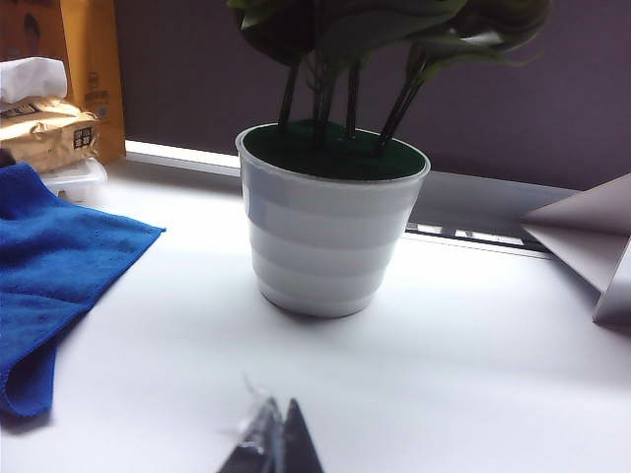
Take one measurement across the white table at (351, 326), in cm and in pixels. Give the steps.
True size ~ 45.0 cm
Opposite edges: (81, 326), (595, 326)
Size in pixels = 595 - 81 = 514 px
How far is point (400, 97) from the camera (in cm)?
34.7
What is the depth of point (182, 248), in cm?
47.0
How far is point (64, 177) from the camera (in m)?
0.51
